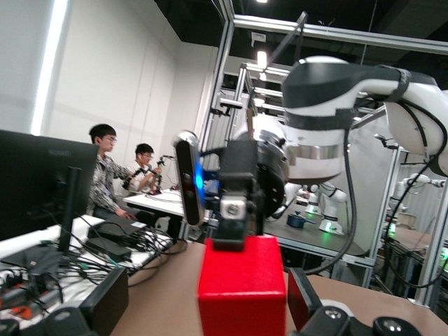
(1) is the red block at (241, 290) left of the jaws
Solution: no
